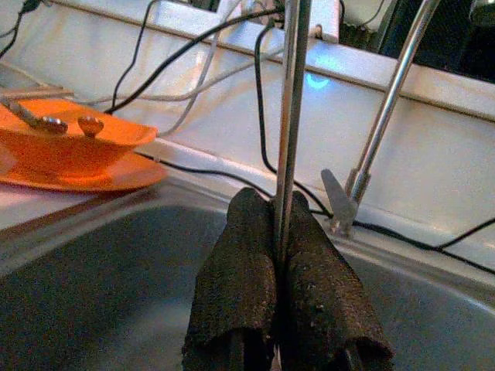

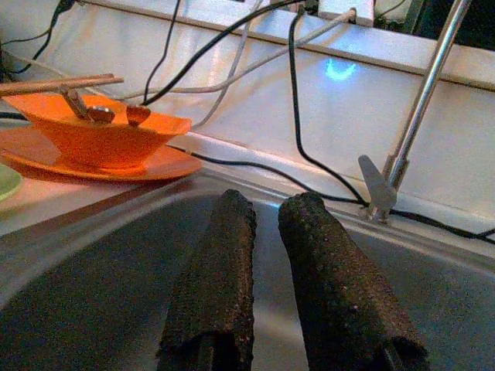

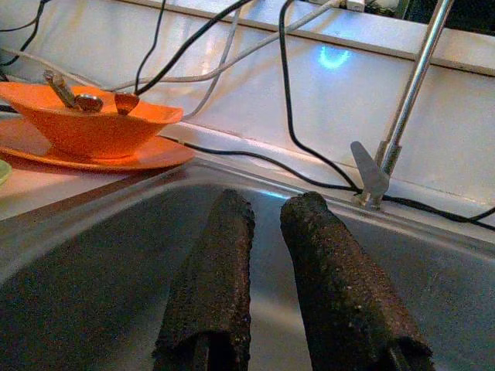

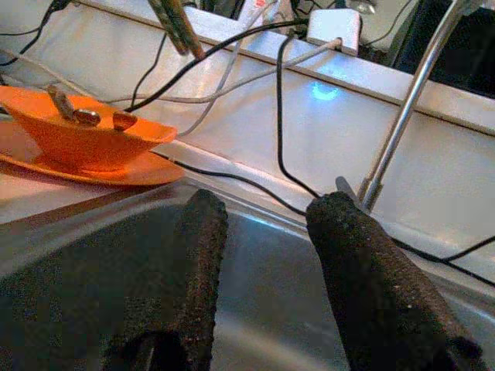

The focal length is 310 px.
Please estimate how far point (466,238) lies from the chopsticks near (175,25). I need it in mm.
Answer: Close to 484mm.
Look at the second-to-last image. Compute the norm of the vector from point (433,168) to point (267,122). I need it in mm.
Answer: Roughly 247mm in a straight line.
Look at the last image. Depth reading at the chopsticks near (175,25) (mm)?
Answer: 167mm from the camera.
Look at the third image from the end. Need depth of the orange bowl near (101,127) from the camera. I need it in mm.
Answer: Maybe 280mm.
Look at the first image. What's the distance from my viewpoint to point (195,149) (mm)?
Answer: That's 496mm.
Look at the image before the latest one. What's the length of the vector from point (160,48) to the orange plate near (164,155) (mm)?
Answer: About 205mm, straight-line.
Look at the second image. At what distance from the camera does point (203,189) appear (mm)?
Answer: Estimated at 377mm.
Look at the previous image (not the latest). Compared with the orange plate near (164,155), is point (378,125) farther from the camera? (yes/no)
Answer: Yes
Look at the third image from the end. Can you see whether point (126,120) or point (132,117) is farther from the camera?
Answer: Point (126,120), I'd say.
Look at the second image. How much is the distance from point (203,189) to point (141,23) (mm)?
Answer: Around 306mm.
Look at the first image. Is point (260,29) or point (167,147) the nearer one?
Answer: It looks like point (260,29) is nearer.
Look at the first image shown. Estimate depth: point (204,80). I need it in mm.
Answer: Looks like 459mm.
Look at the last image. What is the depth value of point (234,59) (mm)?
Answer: It's about 443mm away.
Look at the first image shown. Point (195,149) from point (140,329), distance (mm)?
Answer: Roughly 266mm.
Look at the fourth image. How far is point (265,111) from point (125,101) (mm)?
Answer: Around 231mm.
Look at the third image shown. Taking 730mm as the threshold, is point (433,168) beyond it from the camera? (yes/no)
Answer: No
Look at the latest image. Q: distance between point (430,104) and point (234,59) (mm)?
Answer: 271mm
